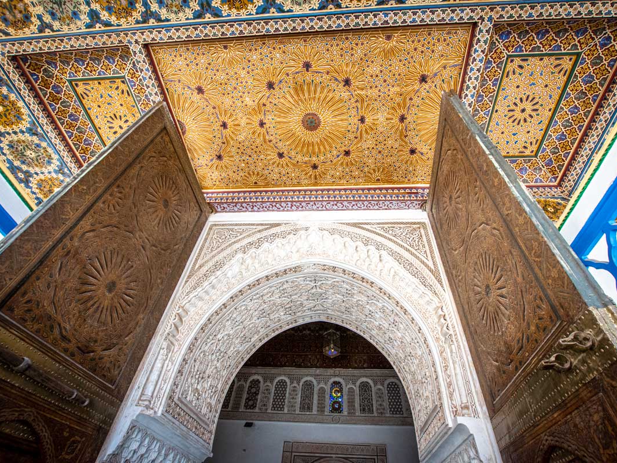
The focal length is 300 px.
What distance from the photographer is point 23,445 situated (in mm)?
1364

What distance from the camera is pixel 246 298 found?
2666 mm

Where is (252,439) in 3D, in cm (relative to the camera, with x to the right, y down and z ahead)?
(-80, 299, 440)

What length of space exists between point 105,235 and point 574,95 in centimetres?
340

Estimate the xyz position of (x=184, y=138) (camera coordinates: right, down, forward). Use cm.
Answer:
(-120, -90, 297)

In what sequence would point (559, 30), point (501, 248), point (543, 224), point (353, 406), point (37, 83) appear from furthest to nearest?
point (353, 406), point (37, 83), point (559, 30), point (501, 248), point (543, 224)

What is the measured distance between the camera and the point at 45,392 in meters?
1.45

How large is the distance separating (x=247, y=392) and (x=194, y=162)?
370cm

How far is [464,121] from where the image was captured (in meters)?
1.86

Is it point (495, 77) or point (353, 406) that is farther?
point (353, 406)

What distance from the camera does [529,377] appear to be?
1228mm

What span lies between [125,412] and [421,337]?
6.71ft

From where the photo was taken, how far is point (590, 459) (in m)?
0.88

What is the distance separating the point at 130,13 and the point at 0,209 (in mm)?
2178

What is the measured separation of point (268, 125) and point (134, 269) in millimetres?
1687

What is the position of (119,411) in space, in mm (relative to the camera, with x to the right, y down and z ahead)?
(-1167, 1114, 1911)

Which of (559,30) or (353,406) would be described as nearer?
(559,30)

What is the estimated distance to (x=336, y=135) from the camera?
9.48ft

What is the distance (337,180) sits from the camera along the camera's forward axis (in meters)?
3.11

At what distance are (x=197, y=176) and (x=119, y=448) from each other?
225 centimetres

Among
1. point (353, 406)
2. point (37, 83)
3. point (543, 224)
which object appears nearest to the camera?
point (543, 224)

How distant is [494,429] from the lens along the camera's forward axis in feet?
5.05

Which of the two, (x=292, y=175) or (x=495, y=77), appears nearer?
(x=495, y=77)
